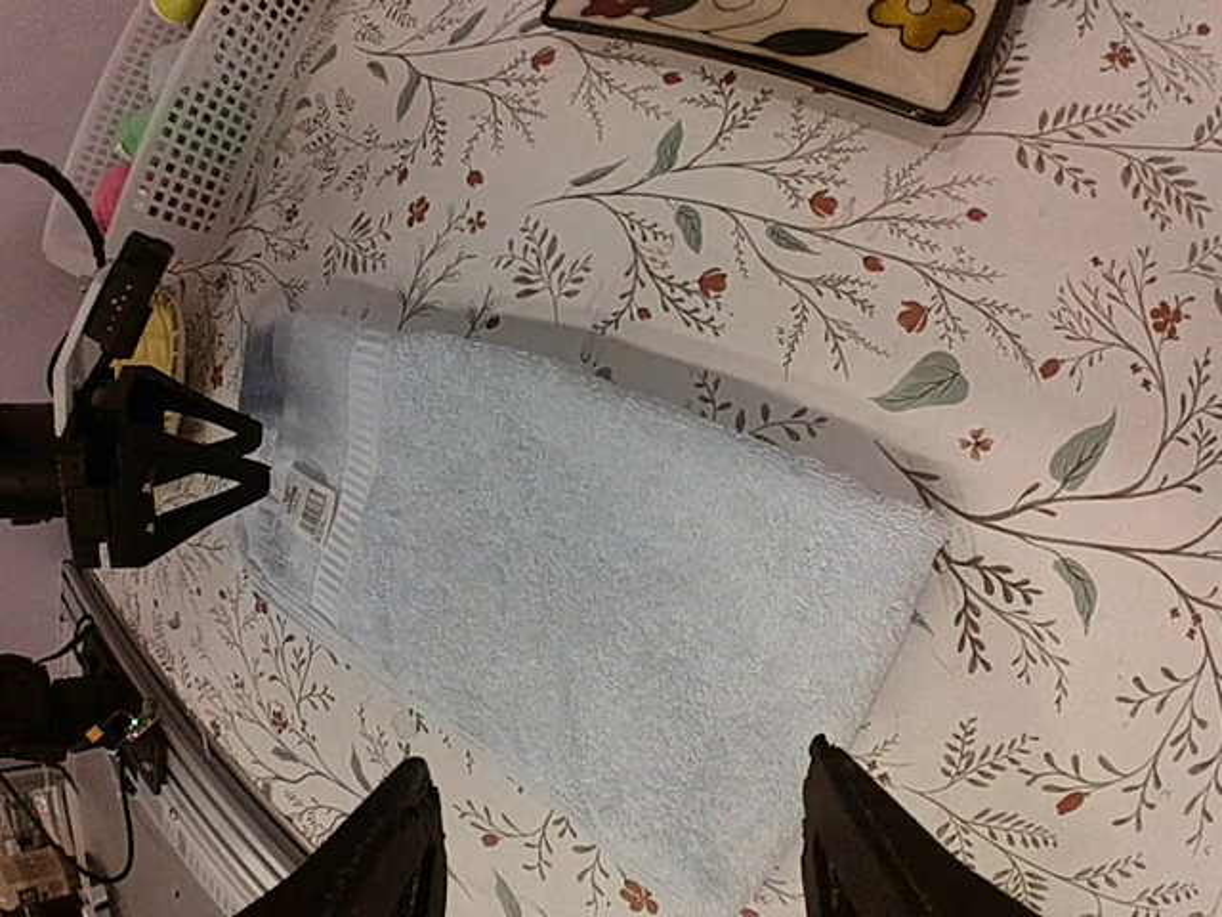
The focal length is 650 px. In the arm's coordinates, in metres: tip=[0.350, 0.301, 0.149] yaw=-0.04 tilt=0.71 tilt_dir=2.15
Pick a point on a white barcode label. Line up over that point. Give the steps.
White barcode label: at (308, 505)
Spot straight below the gripper: (789, 649)
Gap right in the image ≈ -0.248 m
Gap up in the image ≈ 0.056 m
Image right, in the arm's axes = (cos(yaw), sin(yaw)) = (cos(-0.04), sin(-0.04)) = (0.999, -0.040)
Image up, in the arm's axes = (-sin(yaw), cos(yaw)) = (0.040, 0.999)
Move = gap right × image right + gap up × image up = -0.248 × (0.999, -0.040) + 0.056 × (0.040, 0.999) = (-0.246, 0.066) m
Target = tip + move = (0.350, 0.301) + (-0.246, 0.066) = (0.104, 0.367) m
Distance to move = √((-0.246)² + 0.066²) = 0.255 m
Lined up already (within 0.02 m)? 0.255 ≥ 0.02, so no
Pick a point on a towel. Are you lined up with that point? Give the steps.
Towel: at (634, 597)
Spot straight below the gripper: (789, 649)
Gap right in the image ≈ -0.059 m
Gap up in the image ≈ 0.017 m
Image right, in the arm's axes = (cos(yaw), sin(yaw)) = (cos(-0.04), sin(-0.04)) = (0.999, -0.040)
Image up, in the arm's axes = (-sin(yaw), cos(yaw)) = (0.040, 0.999)
Move = gap right × image right + gap up × image up = -0.059 × (0.999, -0.040) + 0.017 × (0.040, 0.999) = (-0.058, 0.019) m
Target = tip + move = (0.350, 0.301) + (-0.058, 0.019) = (0.292, 0.320) m
Distance to move = √((-0.058)² + 0.019²) = 0.061 m
Lined up (within 0.02 m)? 0.061 ≥ 0.02, so no
